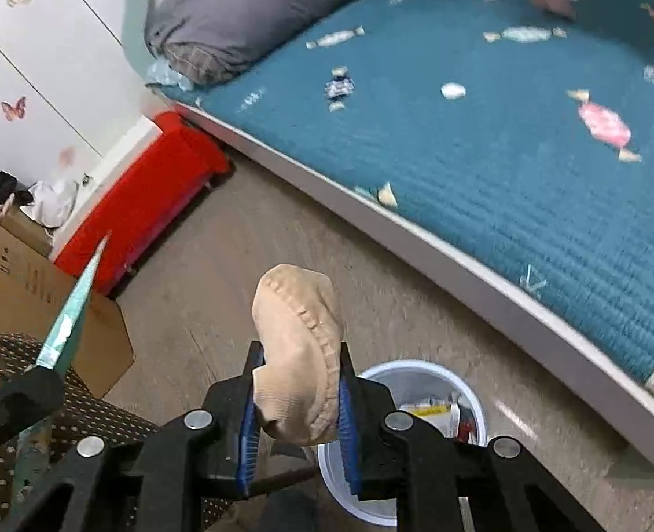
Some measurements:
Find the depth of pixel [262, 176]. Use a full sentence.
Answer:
Pixel [262, 176] has a depth from the camera of 1342 mm.
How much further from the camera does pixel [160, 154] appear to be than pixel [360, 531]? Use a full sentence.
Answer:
Subtracting the depth of pixel [360, 531] from that of pixel [160, 154] gives 575 mm.
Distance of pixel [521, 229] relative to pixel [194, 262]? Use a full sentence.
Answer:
Pixel [521, 229] lies at a distance from pixel [194, 262] of about 1153 mm.
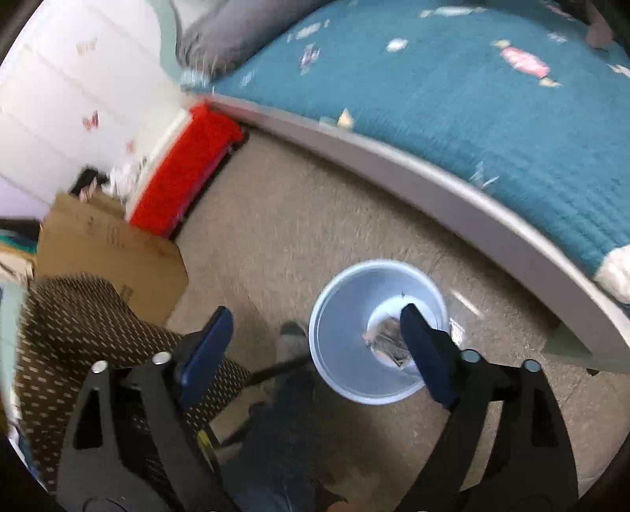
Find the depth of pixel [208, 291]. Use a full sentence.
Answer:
Pixel [208, 291] has a depth from the camera of 1017 mm.
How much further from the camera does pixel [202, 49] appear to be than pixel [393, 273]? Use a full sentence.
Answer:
Subtracting the depth of pixel [393, 273] from that of pixel [202, 49] gives 227 mm.
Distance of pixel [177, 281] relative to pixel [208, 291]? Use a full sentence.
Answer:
Pixel [177, 281] lies at a distance from pixel [208, 291] of about 221 mm.
